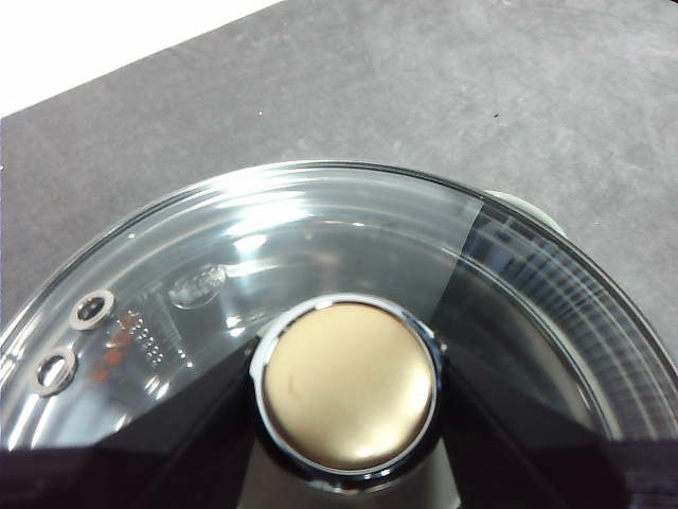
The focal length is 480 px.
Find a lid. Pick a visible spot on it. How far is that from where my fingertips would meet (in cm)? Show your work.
Where the fingertips would meet: pixel (346, 352), depth ≈ 13.3 cm
Lid: pixel (167, 299), depth ≈ 18.1 cm
Forward = object depth − fingertip depth = 18.1 − 13.3 = 4.8 cm
Right of the fingertips ≈ -6.7 cm
Down from the fingertips ≈ -1.0 cm
Straight-line distance = √(forward² + right² + down²) = √(4.8² + (-6.7)² + (-1.0)²) = 8.3 cm
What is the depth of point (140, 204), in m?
0.392
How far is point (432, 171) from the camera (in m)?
0.435
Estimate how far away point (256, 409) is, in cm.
10.0
